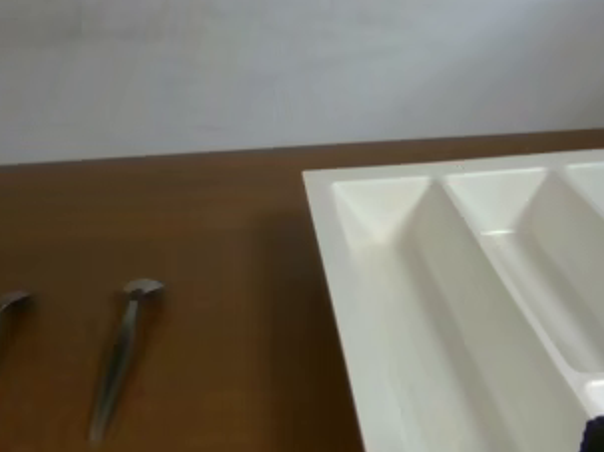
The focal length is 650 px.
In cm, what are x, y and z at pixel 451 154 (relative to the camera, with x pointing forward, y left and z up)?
(60.6, -13.8, 6.6)

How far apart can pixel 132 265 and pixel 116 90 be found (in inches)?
8.05

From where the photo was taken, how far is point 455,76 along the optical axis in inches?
23.94

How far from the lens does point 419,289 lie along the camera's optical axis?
1.426 ft

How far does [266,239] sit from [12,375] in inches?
7.90

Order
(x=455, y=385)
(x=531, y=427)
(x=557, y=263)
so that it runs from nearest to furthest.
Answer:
(x=531, y=427)
(x=455, y=385)
(x=557, y=263)

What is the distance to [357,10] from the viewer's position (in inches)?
22.52

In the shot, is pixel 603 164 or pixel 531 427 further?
pixel 603 164

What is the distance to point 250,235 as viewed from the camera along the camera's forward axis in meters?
0.494

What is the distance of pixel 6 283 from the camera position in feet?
1.462

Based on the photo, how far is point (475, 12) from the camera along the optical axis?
0.580 meters

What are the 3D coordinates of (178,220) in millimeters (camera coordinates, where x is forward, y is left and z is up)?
(515, 99, 5)

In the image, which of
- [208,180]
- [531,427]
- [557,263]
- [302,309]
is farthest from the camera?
[208,180]

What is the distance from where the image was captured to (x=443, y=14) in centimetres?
57.9

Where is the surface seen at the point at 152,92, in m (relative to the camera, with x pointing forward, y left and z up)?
(0.592, 0.138, 0.123)

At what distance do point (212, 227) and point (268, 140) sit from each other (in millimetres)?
152

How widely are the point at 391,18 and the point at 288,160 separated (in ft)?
0.513

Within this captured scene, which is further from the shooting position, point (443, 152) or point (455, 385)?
point (443, 152)

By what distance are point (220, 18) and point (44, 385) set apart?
0.349 metres

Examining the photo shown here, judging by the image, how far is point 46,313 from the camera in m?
0.415

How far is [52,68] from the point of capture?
0.574 meters

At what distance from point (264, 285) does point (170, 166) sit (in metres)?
0.218

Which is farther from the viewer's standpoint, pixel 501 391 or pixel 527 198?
pixel 527 198
